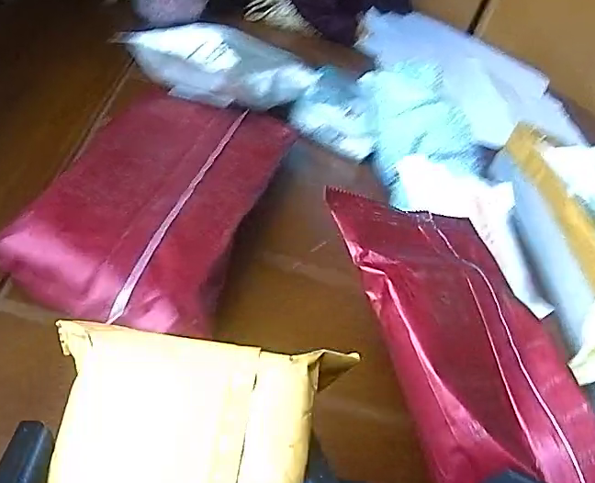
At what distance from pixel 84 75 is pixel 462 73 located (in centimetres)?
40.6

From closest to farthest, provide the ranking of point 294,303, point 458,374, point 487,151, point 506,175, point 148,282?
point 458,374, point 148,282, point 294,303, point 506,175, point 487,151

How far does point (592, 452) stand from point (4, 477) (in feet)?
0.544

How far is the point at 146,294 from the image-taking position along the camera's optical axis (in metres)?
0.173

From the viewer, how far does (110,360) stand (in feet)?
0.329

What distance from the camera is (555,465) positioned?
0.494 feet

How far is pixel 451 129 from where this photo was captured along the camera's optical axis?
29.1 centimetres

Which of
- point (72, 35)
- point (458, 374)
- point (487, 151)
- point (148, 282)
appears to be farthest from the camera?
point (487, 151)

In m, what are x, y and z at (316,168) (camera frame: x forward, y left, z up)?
(0.306, -0.011, 0.039)

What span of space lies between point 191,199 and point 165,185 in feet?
0.041

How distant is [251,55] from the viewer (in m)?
0.289

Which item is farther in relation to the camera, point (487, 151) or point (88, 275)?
point (487, 151)

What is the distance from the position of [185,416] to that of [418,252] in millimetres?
110

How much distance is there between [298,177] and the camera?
0.964 ft

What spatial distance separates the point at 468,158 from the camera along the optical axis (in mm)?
291

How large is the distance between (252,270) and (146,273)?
0.204ft

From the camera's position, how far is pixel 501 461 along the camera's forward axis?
0.467 feet

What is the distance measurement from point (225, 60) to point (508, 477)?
0.672ft

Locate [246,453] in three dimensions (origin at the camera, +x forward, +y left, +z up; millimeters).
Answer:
(91, 8, -36)

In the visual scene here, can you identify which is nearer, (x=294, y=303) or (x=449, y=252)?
(x=449, y=252)

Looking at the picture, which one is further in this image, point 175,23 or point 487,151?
point 487,151

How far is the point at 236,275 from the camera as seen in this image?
0.225 meters

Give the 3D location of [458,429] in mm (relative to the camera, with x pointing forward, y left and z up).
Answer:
(147, -47, -50)
